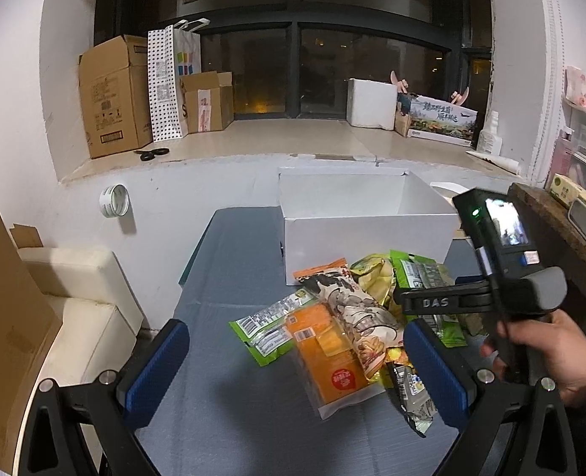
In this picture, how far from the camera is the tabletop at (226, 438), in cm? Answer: 20.4cm.
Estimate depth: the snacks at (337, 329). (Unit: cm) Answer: 27.6cm.
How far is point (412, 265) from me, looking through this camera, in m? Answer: 0.318m.
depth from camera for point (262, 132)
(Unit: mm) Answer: 744mm.
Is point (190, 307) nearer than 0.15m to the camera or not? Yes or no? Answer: No.
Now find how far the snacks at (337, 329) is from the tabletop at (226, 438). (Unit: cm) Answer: 17.4cm.
